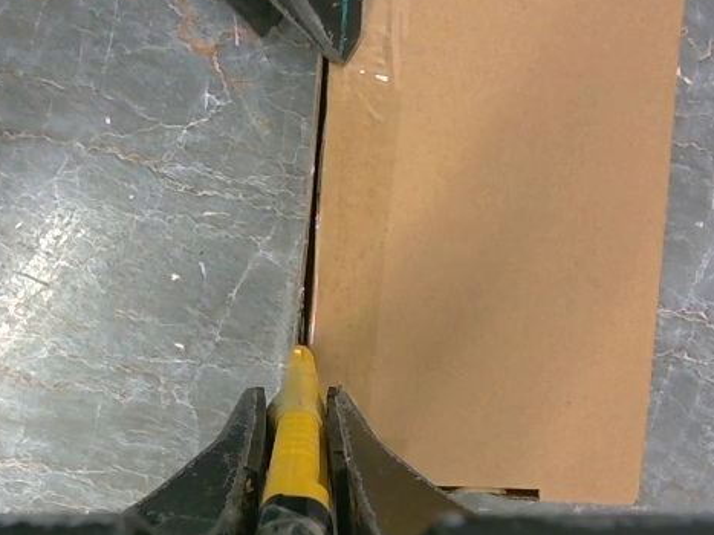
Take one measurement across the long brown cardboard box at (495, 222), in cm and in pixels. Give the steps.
Real size ~ 12.7 cm
Endpoints: (319, 207), (660, 236)
Size in pixels = sqrt((660 - 319)**2 + (236 - 207)**2) = 342 px
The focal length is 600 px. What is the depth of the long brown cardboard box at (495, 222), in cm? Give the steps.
Depth = focal length * real size / size in pixels = 600 * 12.7 / 342 = 22.3 cm
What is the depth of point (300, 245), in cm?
23.3
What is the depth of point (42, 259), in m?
0.219
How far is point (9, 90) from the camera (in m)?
0.216
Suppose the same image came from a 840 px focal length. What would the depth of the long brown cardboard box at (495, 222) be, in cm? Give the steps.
Depth = focal length * real size / size in pixels = 840 * 12.7 / 342 = 31.2 cm
